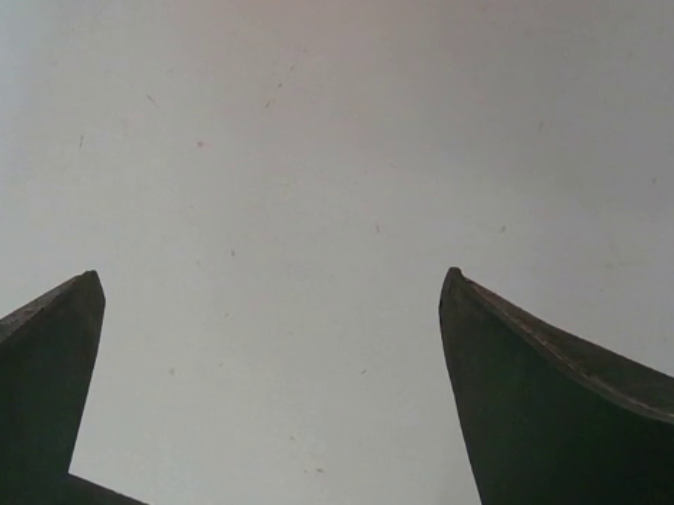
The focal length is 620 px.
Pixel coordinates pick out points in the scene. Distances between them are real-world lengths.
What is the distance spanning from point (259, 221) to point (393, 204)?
92mm

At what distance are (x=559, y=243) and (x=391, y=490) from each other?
17.5 cm

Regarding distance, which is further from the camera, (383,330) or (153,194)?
(153,194)

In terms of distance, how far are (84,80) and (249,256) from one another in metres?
0.209

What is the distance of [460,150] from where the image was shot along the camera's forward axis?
39.7cm

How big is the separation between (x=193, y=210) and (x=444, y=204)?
0.571 feet

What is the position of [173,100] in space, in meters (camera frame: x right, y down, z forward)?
(-0.124, -0.115, 0.452)

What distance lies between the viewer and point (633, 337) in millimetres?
359

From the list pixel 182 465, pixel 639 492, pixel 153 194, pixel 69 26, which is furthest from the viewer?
pixel 69 26

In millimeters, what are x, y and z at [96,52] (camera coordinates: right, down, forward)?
(-196, -163, 476)

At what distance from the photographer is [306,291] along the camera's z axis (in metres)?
0.404

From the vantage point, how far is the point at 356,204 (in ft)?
1.334

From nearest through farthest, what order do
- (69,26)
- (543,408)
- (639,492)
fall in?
(639,492) → (543,408) → (69,26)

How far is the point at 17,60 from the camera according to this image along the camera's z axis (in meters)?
0.494

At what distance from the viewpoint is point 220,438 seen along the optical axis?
1.319ft

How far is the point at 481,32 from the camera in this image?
40.6 cm

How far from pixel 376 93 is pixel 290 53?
7.2 cm

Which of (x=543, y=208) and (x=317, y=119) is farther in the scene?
(x=317, y=119)

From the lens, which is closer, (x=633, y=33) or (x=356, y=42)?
(x=633, y=33)

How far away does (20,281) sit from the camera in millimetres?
457

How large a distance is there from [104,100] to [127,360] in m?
0.204

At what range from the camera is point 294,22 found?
439 mm

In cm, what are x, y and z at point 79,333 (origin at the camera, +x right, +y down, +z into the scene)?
(-5.5, 1.7, 12.8)
